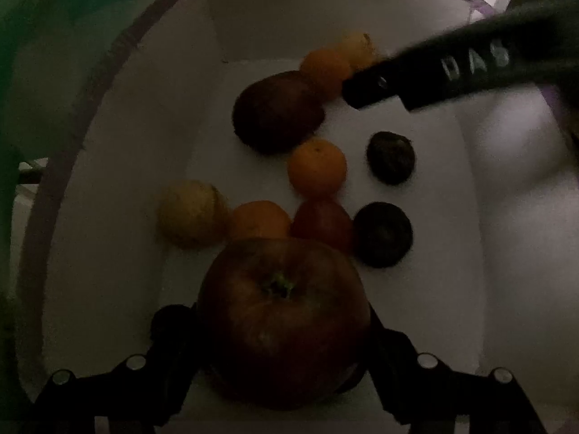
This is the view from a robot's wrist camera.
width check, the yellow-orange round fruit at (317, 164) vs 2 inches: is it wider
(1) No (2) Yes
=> (1)
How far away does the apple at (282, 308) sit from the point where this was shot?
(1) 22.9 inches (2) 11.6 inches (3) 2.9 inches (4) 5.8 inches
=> (3)
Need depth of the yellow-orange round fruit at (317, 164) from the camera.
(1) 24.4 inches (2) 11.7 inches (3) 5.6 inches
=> (3)
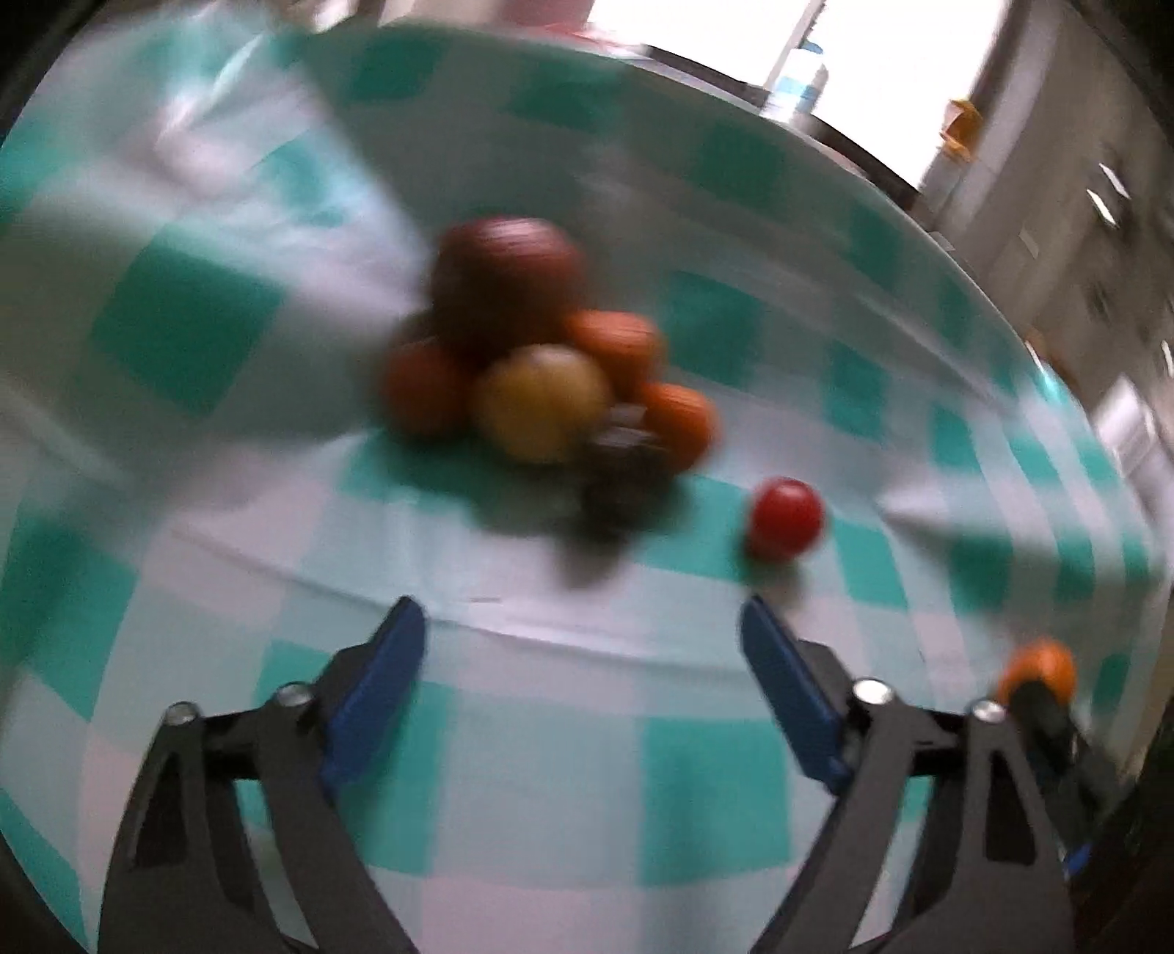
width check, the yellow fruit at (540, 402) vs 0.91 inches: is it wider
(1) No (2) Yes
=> (2)
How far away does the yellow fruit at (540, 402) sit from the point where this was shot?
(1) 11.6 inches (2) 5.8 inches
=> (2)
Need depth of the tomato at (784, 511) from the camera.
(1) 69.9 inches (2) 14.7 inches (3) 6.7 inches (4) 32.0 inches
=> (3)
